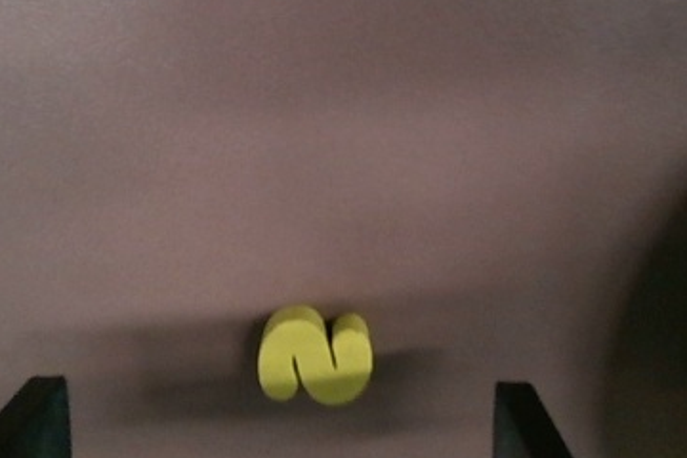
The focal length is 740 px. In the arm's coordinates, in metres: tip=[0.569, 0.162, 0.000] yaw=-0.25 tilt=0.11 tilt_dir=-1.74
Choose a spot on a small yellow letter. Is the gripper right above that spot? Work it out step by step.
Small yellow letter: at (334, 367)
Spot straight below the gripper: (288, 399)
Error right in the picture ~ 0.011 m
Error up in the picture ~ 0.008 m
Picture right, in the arm's axes = (cos(yaw), sin(yaw)) = (cos(-0.25), sin(-0.25)) = (0.969, -0.247)
Picture up, in the arm's axes = (-sin(yaw), cos(yaw)) = (0.247, 0.969)
Move = error right * picture right + error up * picture up = 0.011 * (0.969, -0.247) + 0.008 * (0.247, 0.969) = (0.013, 0.005) m
New position = tip + move = (0.569, 0.162) + (0.013, 0.005) = (0.582, 0.167) m
Length of the move = sqrt(0.013**2 + 0.005**2) = 0.014 m
Lined up (within 0.02 m)? 0.014 < 0.02, so yes
